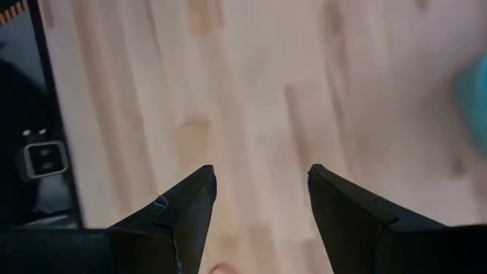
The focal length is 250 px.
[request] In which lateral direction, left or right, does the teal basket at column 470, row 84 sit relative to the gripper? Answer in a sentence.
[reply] Relative to my fingers, the teal basket at column 470, row 84 is on my right.
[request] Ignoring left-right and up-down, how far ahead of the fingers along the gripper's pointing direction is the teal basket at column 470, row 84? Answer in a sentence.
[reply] Along where the gripper points, the separation between its tips and the teal basket at column 470, row 84 is 0.070 m.
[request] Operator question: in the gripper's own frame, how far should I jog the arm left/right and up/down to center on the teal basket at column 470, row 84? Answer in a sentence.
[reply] Aligning the claw with the teal basket at column 470, row 84 in the end effector's frame takes 0.142 m to the right and 0.030 m up.
